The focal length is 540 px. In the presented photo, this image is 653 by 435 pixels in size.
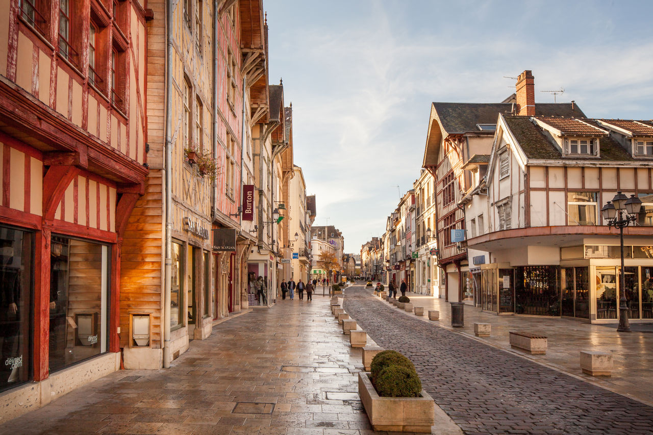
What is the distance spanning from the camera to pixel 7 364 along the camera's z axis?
6480 millimetres

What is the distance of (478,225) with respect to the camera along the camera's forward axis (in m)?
31.9

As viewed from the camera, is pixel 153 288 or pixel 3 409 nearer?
pixel 3 409

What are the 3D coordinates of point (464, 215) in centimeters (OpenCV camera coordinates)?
(899, -10, 3550)

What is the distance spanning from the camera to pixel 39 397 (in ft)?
23.0

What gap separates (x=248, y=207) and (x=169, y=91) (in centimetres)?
1153

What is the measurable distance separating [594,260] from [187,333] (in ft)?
52.5

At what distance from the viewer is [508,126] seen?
25.6m

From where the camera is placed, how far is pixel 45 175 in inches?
285

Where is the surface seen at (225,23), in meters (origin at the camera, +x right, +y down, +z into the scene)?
(-3.43, -6.60, 18.56)

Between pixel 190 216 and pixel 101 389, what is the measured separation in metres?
5.27

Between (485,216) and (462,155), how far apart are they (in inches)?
244

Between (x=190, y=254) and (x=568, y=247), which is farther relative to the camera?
(x=568, y=247)

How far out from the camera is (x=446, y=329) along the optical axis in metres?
18.7

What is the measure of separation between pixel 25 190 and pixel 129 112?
3295 mm

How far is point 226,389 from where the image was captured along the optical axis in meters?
8.37

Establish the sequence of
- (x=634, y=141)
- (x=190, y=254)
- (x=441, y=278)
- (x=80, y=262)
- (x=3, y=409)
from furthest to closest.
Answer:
(x=441, y=278) > (x=634, y=141) > (x=190, y=254) > (x=80, y=262) > (x=3, y=409)

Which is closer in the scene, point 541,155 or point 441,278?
point 541,155

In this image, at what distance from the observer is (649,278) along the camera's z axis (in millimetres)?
21672

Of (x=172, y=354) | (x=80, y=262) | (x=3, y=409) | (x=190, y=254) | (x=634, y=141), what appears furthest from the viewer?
(x=634, y=141)

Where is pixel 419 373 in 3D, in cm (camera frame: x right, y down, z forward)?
(175, 293, 1026)

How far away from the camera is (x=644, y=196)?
22.8 metres

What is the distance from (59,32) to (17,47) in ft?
5.57
